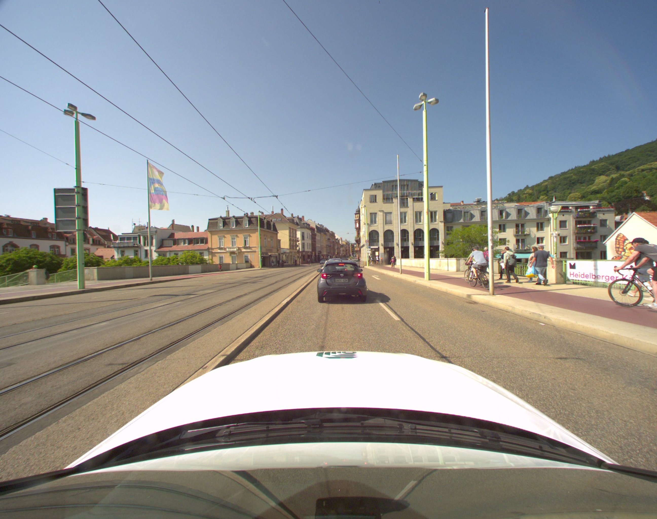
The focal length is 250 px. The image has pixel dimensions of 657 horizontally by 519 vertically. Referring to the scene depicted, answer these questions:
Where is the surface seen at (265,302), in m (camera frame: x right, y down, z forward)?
(-2.28, 1.49, 8.32)

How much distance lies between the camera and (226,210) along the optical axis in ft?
190

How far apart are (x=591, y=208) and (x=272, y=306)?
59.0 m

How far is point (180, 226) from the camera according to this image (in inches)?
3140

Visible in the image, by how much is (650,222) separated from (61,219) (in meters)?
60.6

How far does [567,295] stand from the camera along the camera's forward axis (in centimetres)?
781

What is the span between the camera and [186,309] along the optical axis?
24.7 feet

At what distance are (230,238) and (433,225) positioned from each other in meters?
40.5

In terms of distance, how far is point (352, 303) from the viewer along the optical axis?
27.5 feet

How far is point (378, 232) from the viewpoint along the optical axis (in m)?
47.3

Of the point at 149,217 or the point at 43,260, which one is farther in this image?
the point at 43,260

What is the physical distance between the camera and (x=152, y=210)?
20778mm

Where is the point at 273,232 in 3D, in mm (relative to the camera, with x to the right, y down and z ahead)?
(-13989, -5991, 57717)

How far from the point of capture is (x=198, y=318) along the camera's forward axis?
6300mm

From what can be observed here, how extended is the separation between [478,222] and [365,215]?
2171cm

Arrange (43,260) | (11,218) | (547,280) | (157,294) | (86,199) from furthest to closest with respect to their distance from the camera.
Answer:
(11,218)
(43,260)
(86,199)
(157,294)
(547,280)

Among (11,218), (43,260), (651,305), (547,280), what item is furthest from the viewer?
(11,218)

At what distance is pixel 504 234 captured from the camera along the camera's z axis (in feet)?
150

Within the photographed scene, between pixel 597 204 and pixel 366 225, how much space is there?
4069 centimetres

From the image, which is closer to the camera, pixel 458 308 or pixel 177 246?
pixel 458 308

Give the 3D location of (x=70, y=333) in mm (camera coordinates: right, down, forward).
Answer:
(-5705, 1615, 5336)

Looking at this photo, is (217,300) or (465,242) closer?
(217,300)

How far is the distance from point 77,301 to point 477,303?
632 inches
